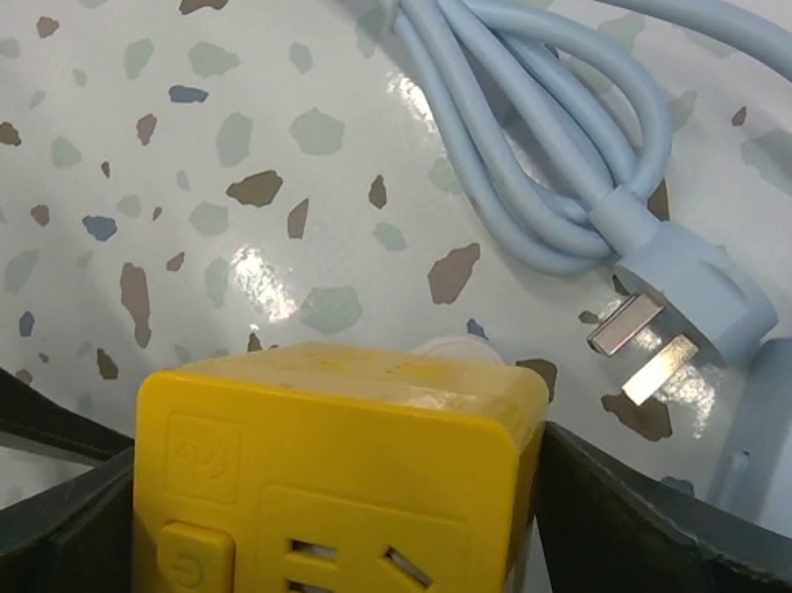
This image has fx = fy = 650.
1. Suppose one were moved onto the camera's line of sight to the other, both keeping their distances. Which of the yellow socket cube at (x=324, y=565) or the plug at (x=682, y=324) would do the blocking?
the yellow socket cube
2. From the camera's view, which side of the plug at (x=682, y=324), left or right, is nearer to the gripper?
left
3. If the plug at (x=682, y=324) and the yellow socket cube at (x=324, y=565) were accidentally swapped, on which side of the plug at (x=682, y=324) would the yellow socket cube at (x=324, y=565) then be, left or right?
right
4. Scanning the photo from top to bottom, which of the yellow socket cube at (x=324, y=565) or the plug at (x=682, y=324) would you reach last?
the yellow socket cube
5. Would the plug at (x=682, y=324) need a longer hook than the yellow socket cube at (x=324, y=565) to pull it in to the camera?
yes
